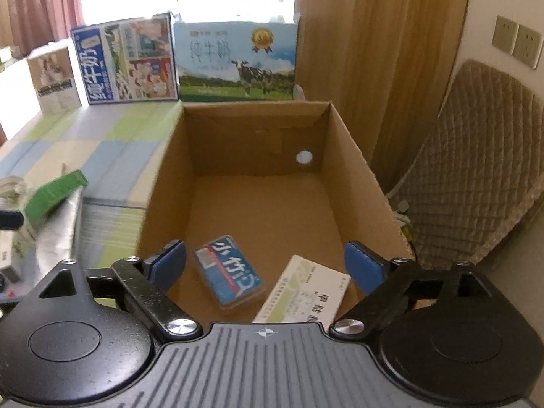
What's the depth to the blue packet at [230, 272]?
1) 1.13 m 2) 0.57 m 3) 0.15 m 4) 0.29 m
Answer: 4) 0.29 m
Is the breadth of the blue packet at [230, 272] smaller than 0.1 m?
1) Yes 2) No
Answer: 1) Yes
Estimate how far the white medicine box at [304, 293] lies from the green box at [54, 194] in the physical scene.
1) 1.26 m 2) 0.66 m 3) 0.35 m
Answer: 3) 0.35 m
